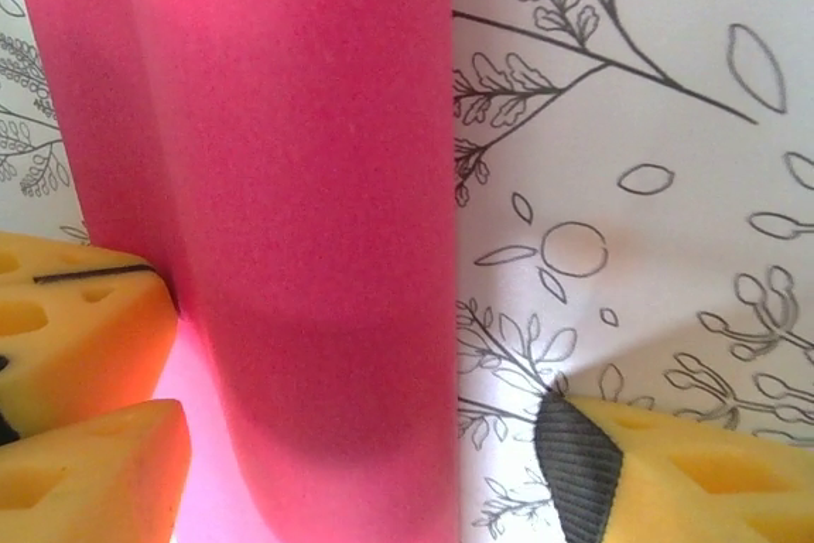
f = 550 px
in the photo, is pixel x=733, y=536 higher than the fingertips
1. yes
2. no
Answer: 2
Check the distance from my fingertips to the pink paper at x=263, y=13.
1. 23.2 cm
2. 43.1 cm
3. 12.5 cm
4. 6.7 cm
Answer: 4
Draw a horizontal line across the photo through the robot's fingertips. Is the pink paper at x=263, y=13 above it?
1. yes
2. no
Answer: 1
